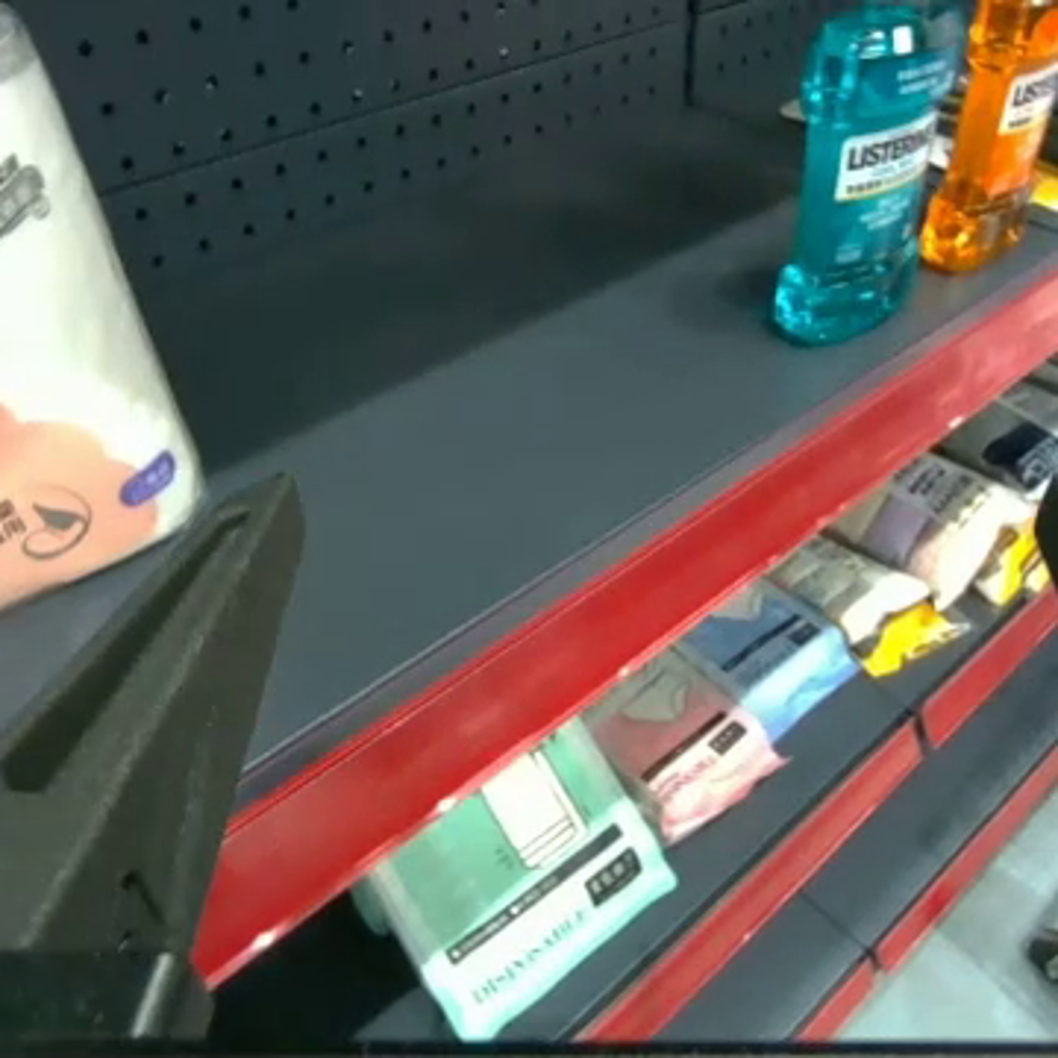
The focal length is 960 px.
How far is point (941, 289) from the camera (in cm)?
48.4
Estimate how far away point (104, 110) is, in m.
0.453
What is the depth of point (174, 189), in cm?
48.5
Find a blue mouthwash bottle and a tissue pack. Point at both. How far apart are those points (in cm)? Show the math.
Blue mouthwash bottle: at (877, 83), depth ≈ 36.7 cm
Tissue pack: at (530, 871), depth ≈ 64.8 cm
Gap in the image plane ≈ 42.8 cm
Depth gap = 64.8 - 36.7 = 28.1 cm
Total distance = √(gap in the image plane² + depth gap²) = √(42.8² + 28.1²) = 51.2 cm
